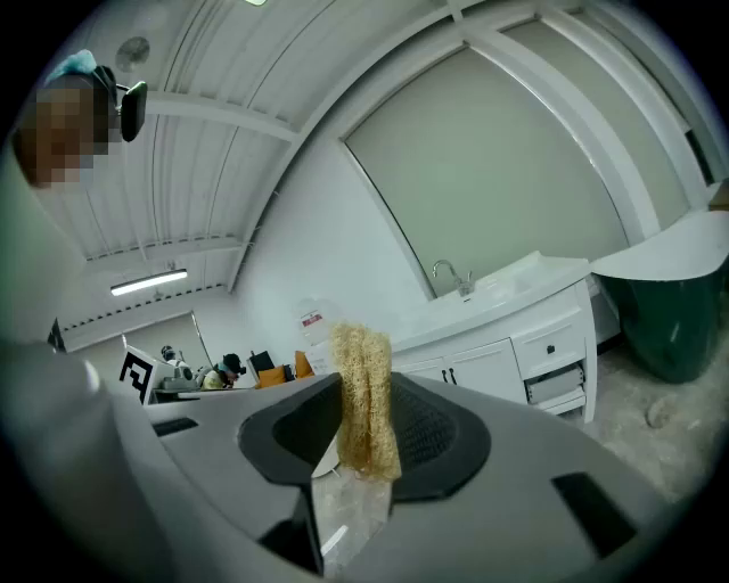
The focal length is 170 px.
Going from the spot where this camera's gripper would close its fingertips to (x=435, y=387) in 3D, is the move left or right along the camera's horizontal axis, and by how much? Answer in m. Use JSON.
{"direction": "right", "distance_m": 0.045}

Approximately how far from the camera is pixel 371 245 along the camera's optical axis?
1369 mm

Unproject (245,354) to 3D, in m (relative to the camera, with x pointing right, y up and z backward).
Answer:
(-2.776, -1.494, -3.385)

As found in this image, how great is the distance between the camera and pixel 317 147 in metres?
1.47

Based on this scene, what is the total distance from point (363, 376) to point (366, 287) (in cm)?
138.4

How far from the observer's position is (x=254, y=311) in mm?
3167

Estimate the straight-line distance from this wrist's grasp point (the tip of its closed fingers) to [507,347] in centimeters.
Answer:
72.1

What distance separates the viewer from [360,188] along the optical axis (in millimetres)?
1316

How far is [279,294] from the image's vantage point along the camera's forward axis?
2383 millimetres

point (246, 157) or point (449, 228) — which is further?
point (246, 157)

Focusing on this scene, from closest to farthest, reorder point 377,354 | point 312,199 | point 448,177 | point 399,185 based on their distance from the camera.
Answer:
point 377,354
point 448,177
point 399,185
point 312,199

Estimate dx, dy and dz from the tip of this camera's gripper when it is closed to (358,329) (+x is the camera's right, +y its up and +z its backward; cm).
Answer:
(0.2, 2.7, -0.7)

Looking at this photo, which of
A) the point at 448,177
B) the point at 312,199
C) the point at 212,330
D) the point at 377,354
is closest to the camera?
the point at 377,354

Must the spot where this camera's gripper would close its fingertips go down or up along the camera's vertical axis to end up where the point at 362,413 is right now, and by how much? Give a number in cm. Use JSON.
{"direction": "down", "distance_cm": 2.9}

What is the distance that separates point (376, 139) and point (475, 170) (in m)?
0.93

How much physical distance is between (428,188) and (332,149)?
1026mm

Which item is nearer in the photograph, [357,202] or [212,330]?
[357,202]

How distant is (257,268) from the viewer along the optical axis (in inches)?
105.47

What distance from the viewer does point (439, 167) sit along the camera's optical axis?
3.534 feet

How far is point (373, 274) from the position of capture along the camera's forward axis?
1421 mm

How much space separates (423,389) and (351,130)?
212.9 cm

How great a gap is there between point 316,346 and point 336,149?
1945 mm

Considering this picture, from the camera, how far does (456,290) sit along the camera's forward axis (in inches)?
42.36

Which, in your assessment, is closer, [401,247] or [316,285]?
[401,247]

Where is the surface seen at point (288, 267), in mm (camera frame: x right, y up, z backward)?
(-992, 305, -2114)

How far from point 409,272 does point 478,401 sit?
122.0 cm

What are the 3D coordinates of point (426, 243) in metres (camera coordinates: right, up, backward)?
(0.475, 0.367, -1.261)
